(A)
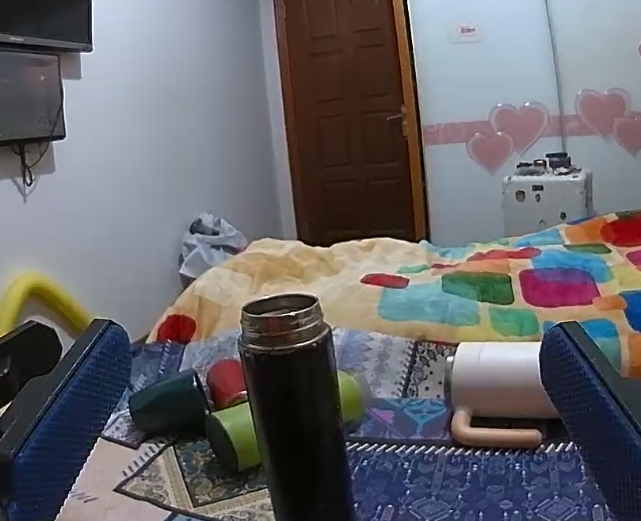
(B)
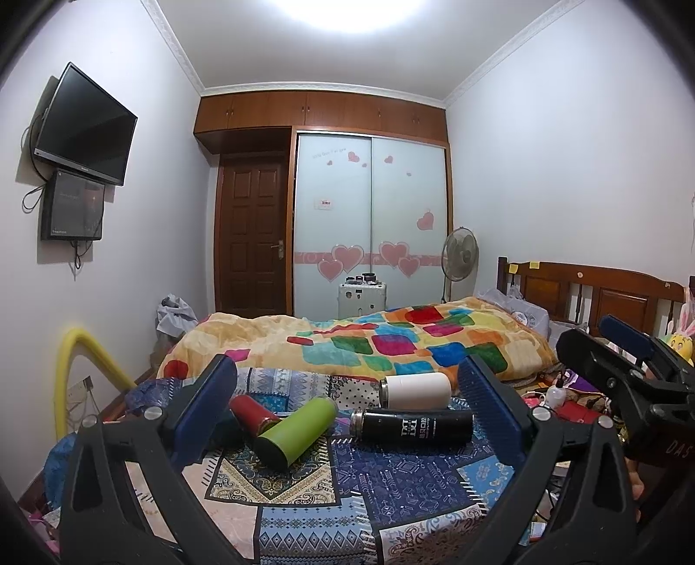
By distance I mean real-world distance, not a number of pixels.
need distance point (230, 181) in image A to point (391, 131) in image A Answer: 1.02 m
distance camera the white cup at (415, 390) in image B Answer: 0.47 m
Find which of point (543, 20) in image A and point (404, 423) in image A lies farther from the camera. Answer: point (543, 20) in image A
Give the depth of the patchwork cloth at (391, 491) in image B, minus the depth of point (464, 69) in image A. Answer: -1.85 m
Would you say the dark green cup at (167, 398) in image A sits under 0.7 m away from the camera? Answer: yes
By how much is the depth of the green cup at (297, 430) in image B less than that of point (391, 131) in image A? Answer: 2.54 m
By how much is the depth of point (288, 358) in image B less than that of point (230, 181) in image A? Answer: 1.87 m
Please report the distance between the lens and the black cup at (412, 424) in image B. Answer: 0.37 m
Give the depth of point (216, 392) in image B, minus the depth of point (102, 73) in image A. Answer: -1.58 m
